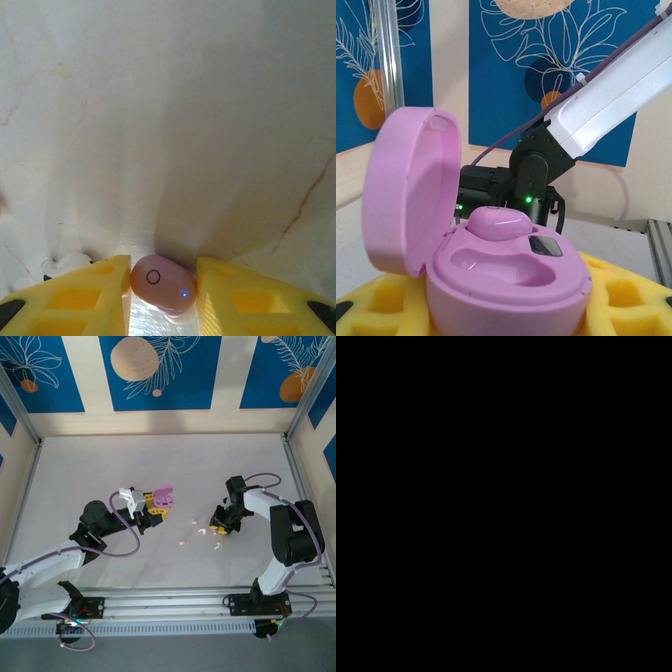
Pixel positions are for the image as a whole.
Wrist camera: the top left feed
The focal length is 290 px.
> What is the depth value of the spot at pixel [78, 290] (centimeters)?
Looks like 7.0cm.
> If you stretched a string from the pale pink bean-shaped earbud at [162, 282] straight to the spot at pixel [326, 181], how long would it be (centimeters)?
It's about 5.5cm.
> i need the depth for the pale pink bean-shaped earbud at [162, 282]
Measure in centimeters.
Around 8.8cm.
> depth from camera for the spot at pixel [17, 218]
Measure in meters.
Estimated at 0.117m.
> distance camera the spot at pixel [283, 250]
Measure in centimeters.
Around 7.7cm.
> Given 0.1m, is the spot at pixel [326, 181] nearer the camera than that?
Yes
